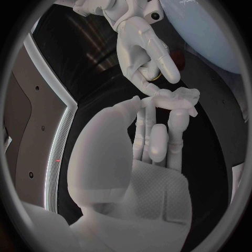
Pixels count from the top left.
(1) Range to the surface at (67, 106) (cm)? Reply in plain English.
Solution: About 106.4 centimetres from the camera.
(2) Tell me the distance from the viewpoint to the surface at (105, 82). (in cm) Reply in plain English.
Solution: Roughly 111.3 centimetres.
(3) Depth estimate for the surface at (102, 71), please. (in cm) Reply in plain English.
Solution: Somewhere near 96.5 centimetres.
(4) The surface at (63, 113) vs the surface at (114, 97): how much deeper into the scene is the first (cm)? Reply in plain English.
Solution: Looks like 13.7 centimetres.
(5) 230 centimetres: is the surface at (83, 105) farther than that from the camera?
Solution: no
